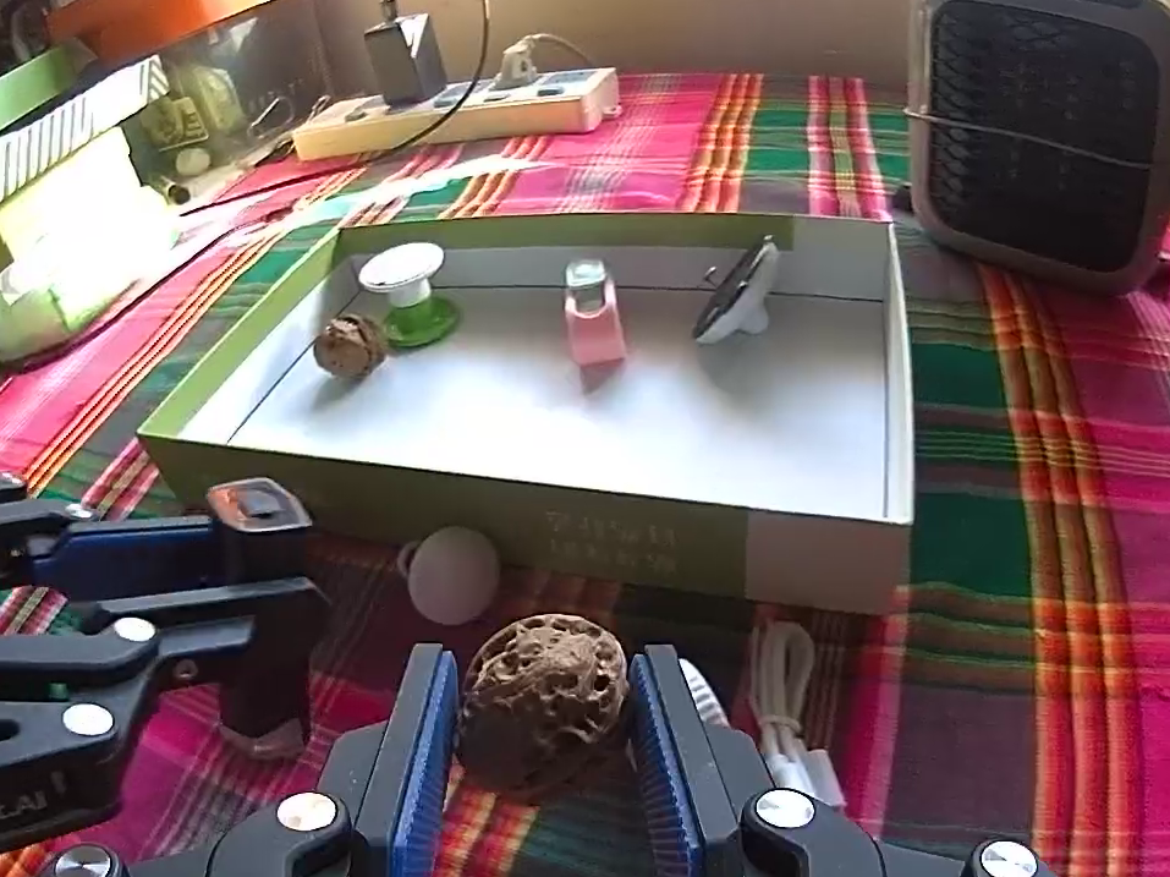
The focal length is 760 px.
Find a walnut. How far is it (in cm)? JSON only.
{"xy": [543, 686], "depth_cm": 10.6}
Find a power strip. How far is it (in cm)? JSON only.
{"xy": [571, 102], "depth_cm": 45.1}
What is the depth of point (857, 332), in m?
0.25
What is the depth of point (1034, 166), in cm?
22.5
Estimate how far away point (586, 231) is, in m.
0.29
